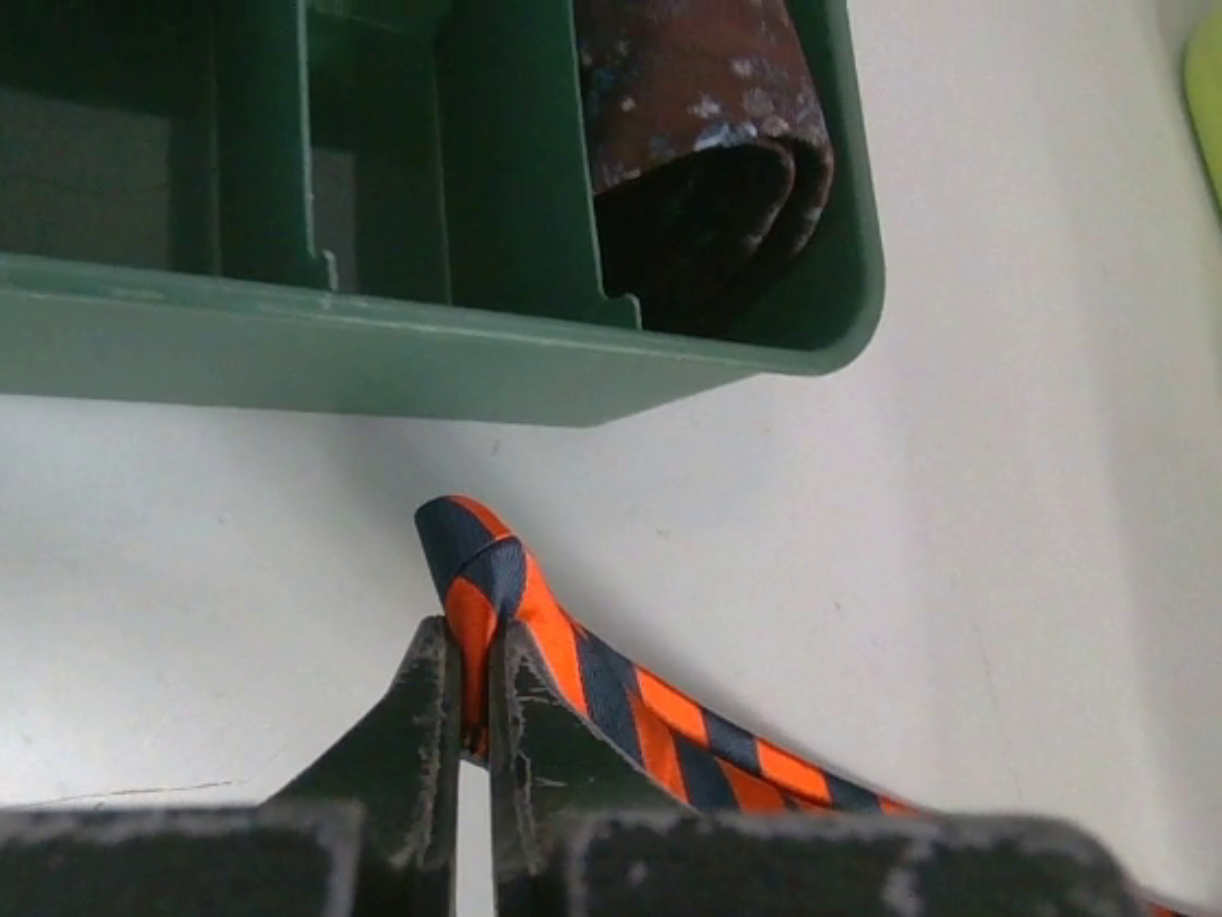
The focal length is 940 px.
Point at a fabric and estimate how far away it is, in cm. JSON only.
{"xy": [710, 191], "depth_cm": 21.7}
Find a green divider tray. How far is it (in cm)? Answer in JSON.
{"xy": [190, 201], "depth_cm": 21.8}
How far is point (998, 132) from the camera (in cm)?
38.8
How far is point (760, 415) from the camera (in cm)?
29.6
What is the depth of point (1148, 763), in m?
0.366
